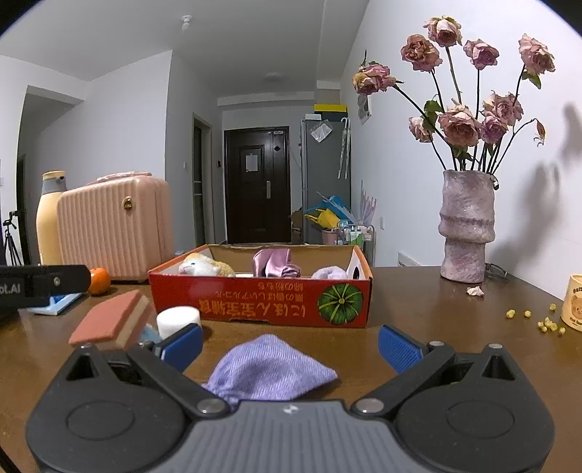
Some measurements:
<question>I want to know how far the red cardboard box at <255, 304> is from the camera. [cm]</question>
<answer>It's 36.3 centimetres away.</answer>
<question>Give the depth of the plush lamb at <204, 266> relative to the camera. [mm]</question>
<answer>401 millimetres, roughly.</answer>
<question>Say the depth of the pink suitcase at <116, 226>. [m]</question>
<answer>It's 0.500 metres away.</answer>
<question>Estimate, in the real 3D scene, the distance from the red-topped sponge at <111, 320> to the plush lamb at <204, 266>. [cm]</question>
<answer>~19.1 centimetres</answer>
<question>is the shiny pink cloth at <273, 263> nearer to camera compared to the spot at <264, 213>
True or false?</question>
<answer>true</answer>
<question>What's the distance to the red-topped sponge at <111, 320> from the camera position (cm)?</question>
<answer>Its depth is about 22.3 centimetres.</answer>
